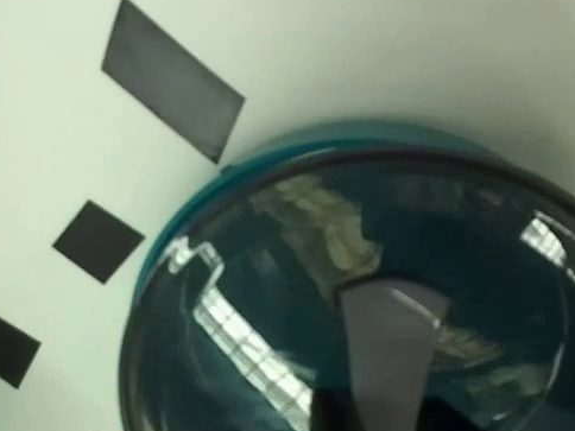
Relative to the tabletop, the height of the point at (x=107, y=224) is 0.0 cm.
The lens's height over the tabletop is 20.2 cm.
